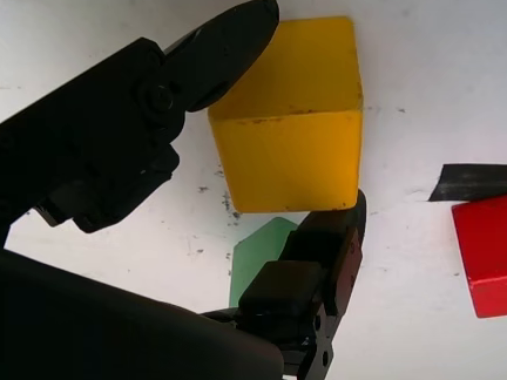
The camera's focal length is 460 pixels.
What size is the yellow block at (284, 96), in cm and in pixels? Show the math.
Real size ≈ 6.7 cm
Edges: (281, 21), (290, 211)
Size in pixels = sqrt((290 - 281)^2 + (211 - 21)^2) = 190 px
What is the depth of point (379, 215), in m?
0.252
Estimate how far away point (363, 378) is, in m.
0.516
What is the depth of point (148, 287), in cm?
35.1
